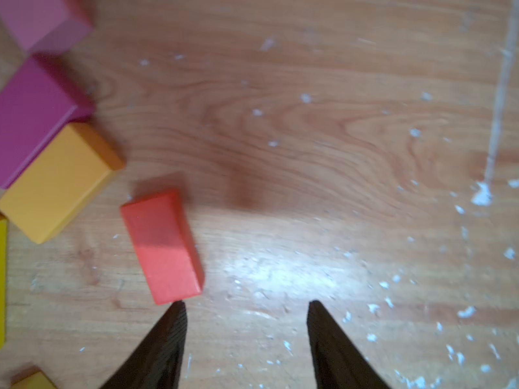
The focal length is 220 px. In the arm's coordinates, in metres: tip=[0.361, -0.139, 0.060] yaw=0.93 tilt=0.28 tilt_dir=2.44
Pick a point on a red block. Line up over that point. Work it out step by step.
Red block: at (162, 246)
Where the gripper would land: (243, 261)
Offset right in the picture ~ -0.045 m
Offset up in the picture ~ 0.017 m
Picture right, in the arm's axes = (cos(yaw), sin(yaw)) = (cos(0.93), sin(0.93)) = (0.598, 0.802)
Picture up, in the arm's axes = (-sin(yaw), cos(yaw)) = (-0.802, 0.598)
Move = offset right * picture right + offset up * picture up = -0.045 * (0.598, 0.802) + 0.017 * (-0.802, 0.598) = (-0.041, -0.026) m
New position = tip + move = (0.361, -0.139) + (-0.041, -0.026) = (0.320, -0.165) m
Distance to move = sqrt((-0.041)**2 + (-0.026)**2) = 0.049 m
Lined up before moving (within 0.02 m)? 0.049 >= 0.02, so no
